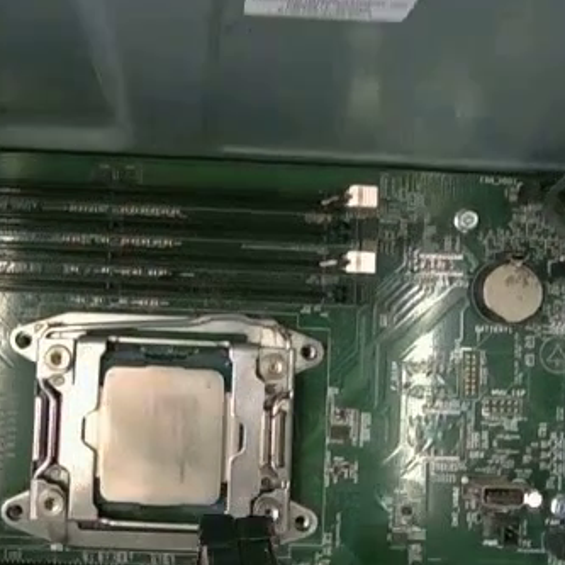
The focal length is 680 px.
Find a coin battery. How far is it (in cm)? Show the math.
Location: (508, 289)
Edge pixels: (472, 283), (543, 297)
Size in the image = √((543 − 472)² + (297 − 283)²) = 72 px
Physical size ≈ 2.3 cm
Distance = focal length × physical size / size in the image = 680 × 2.3 / 72 = 21.7 cm
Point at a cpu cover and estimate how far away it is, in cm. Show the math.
Location: (262, 441)
Edge pixels: (32, 427), (290, 437)
Size in the image = √((290 − 32)² + (437 − 427)²) = 258 px
Physical size ≈ 8.2 cm
Distance = focal length × physical size / size in the image = 680 × 8.2 / 258 = 21.6 cm
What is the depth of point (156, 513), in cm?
21.8
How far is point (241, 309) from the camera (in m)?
0.223
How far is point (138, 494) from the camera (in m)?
0.212
